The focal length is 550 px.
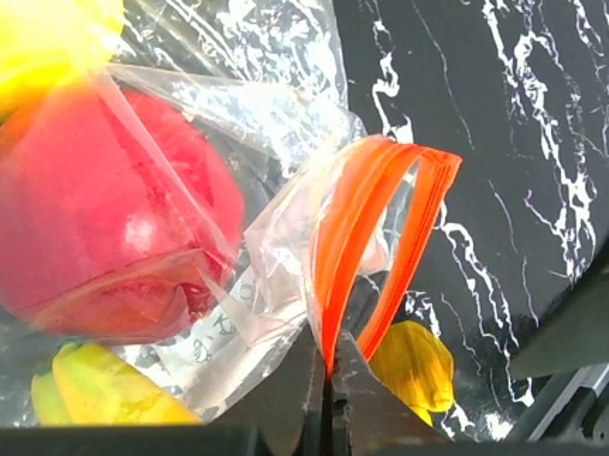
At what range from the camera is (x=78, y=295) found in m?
0.16

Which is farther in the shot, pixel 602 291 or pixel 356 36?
pixel 356 36

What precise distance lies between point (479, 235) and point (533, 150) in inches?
3.34

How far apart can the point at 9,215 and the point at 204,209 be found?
5.5 centimetres

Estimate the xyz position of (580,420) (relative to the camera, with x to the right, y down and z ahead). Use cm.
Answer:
(20.4, 14.2, 38.4)

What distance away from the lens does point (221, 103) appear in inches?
9.29

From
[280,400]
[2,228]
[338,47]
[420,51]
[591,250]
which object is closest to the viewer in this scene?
[280,400]

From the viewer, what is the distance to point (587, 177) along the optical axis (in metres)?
0.41

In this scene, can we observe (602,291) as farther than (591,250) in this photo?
No

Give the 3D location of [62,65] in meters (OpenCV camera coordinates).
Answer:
(-0.075, -0.050, 0.180)

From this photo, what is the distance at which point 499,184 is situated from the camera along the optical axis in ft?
1.15

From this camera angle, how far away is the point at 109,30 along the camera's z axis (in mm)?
194

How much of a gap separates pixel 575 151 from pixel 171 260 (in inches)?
13.71

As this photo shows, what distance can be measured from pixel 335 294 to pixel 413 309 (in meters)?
0.18

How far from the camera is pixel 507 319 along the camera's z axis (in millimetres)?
346

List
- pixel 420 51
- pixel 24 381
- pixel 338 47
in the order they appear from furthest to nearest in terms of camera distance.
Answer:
1. pixel 420 51
2. pixel 338 47
3. pixel 24 381

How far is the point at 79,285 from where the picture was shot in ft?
0.52

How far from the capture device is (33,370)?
0.19 metres

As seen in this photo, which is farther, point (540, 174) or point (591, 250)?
point (591, 250)

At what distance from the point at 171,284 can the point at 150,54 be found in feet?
0.35

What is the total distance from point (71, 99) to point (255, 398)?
0.12m

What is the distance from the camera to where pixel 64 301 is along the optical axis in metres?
0.16

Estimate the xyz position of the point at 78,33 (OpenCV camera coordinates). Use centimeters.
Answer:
(-7.1, -6.1, 18.3)
